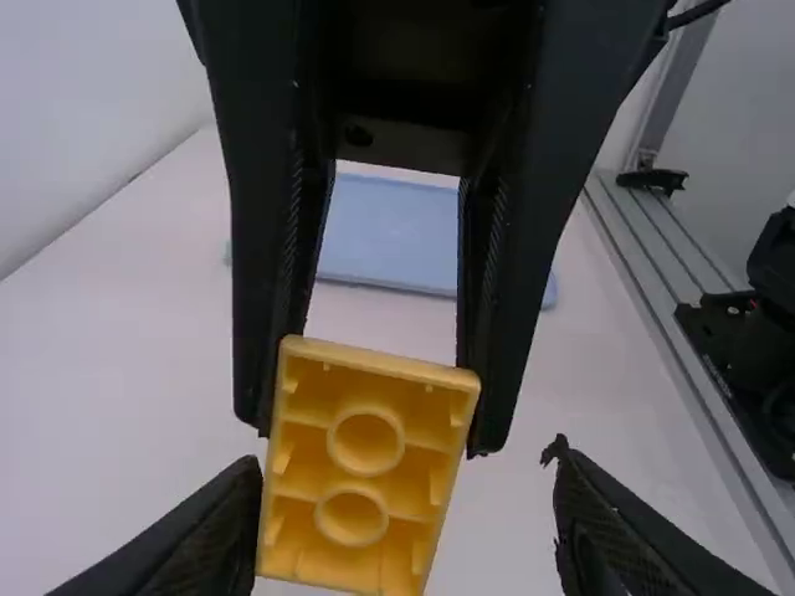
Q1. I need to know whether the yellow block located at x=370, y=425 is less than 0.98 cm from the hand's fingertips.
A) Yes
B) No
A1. B

